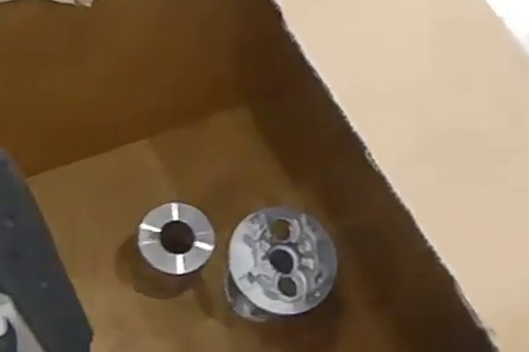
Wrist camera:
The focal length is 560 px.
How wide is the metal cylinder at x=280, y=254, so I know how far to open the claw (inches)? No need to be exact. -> 2
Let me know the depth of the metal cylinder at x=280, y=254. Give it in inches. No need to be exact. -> 12
